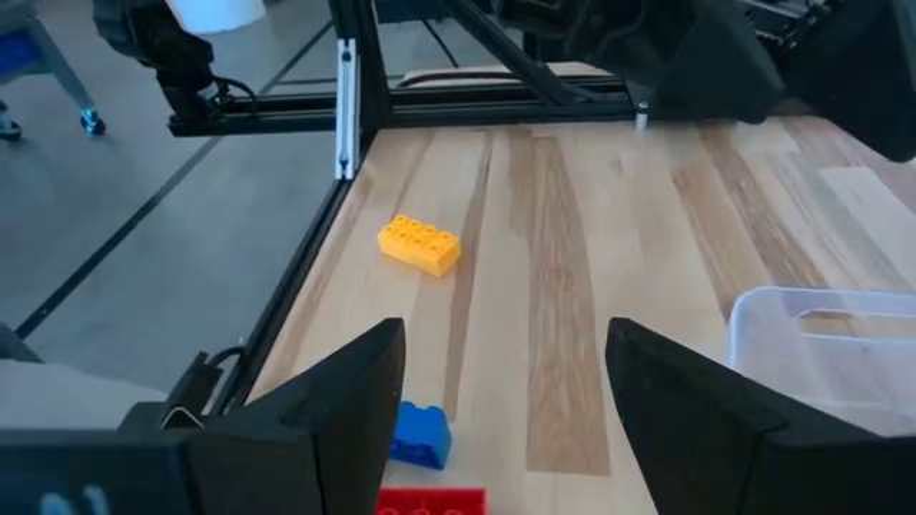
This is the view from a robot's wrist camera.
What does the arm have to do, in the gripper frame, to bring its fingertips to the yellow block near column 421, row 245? Left 4.5cm, down 6.6cm and forward 25.6cm.
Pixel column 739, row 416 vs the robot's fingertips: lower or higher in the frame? Lower.
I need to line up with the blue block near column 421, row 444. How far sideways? Left 3.3cm.
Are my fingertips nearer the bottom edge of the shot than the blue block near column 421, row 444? No.
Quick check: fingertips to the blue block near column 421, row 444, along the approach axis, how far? 9.9cm.
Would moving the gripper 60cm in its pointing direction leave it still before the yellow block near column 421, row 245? No.
